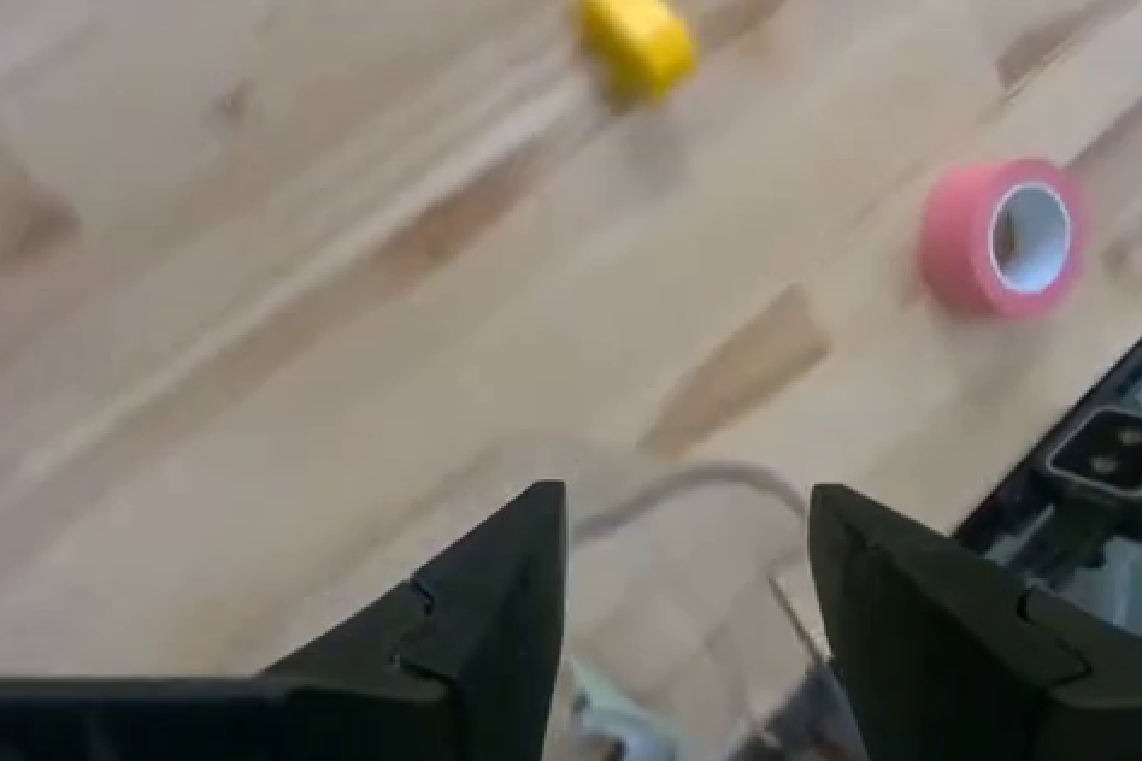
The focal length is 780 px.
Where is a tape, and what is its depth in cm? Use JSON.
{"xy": [1005, 220], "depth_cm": 31.8}
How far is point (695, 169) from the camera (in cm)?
26.5
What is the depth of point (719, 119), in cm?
26.6
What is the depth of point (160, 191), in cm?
20.6
